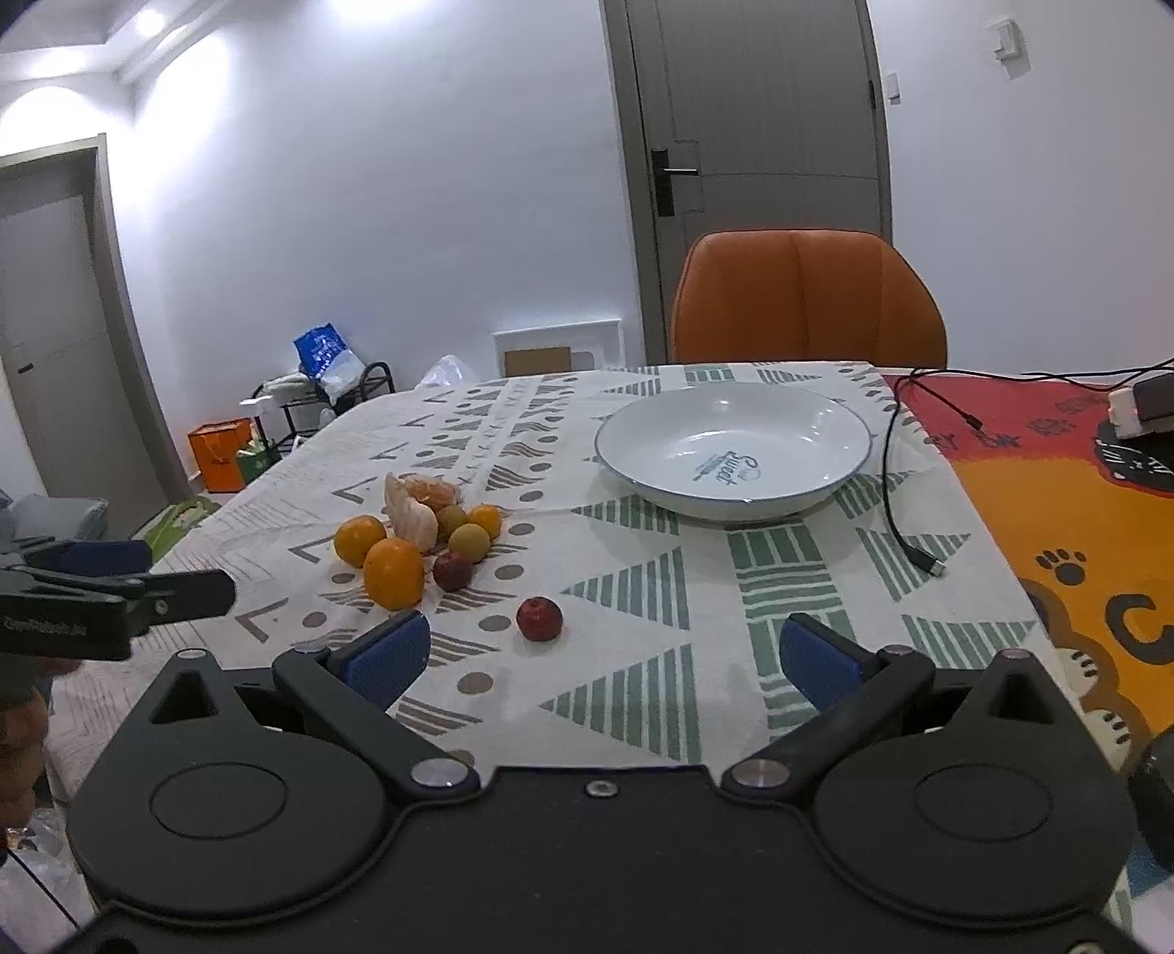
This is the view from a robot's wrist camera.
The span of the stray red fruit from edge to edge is 2.5 centimeters.
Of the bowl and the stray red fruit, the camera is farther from the bowl.
